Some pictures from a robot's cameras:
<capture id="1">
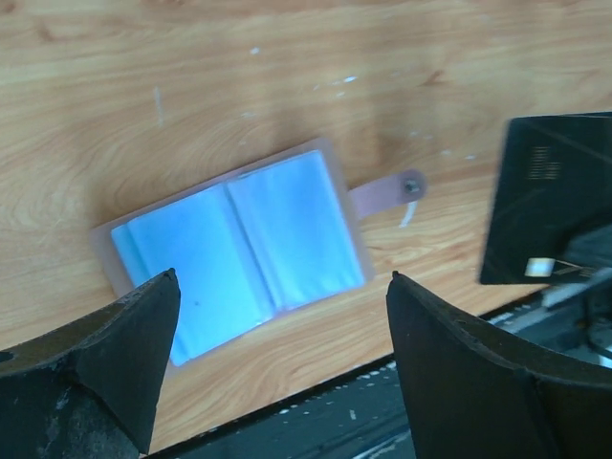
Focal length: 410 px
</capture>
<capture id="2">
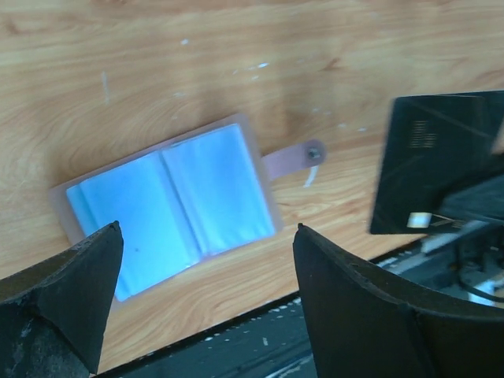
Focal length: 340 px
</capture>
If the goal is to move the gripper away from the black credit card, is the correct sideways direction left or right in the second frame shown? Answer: Left.
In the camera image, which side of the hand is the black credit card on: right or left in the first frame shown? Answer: Right.
